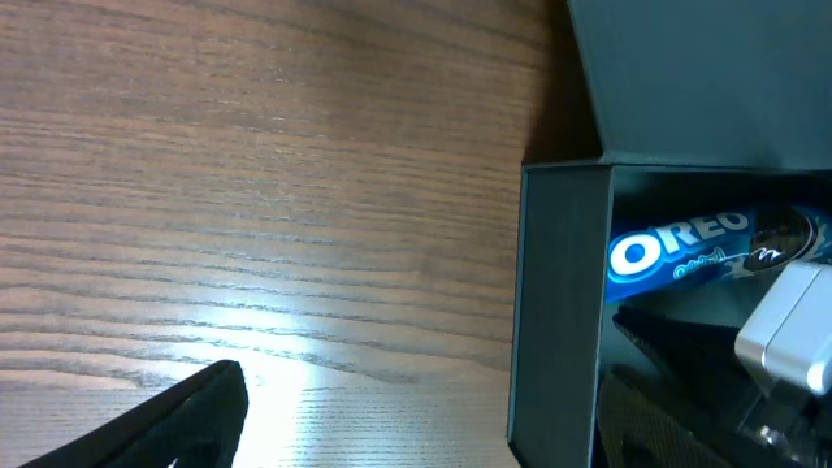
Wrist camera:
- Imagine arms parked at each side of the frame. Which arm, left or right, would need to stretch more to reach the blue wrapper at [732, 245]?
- Left.
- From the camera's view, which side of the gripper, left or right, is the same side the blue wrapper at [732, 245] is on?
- Right.
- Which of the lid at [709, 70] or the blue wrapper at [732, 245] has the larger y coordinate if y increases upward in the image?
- The lid.
